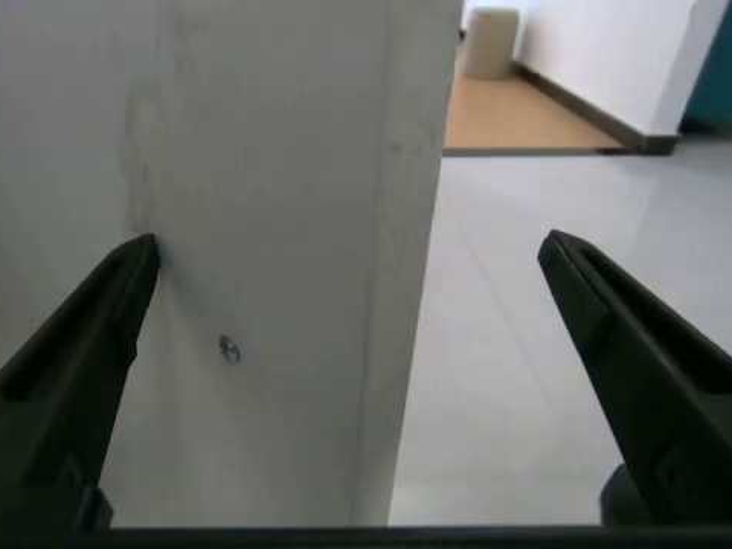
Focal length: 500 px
How much more distant than the point at (696, 407) is the point at (639, 314)? Tell me briefly.
Answer:
Close to 2.1 centimeters.
How much more distant than the point at (677, 353) is the point at (575, 267)? Tell me briefly.
Answer:
Close to 2.2 centimeters.
How much more distant than the point at (110, 302) is the point at (568, 288)? Tell me briefly.
Answer:
Close to 2.2 centimeters.
Estimate how far from the lens the point at (580, 304) is. Tell me briefly.
Answer:
Somewhere near 10.9 centimeters.
How far do you reckon the point at (568, 288) is from the point at (575, 267)? Tell me briefly.
Answer:
Around 0.6 centimeters.
What's the as-the-crow-flies distance from the point at (580, 304) to the point at (110, 302)? Tell me briefly.
Answer:
It comes to 9.6 centimeters.
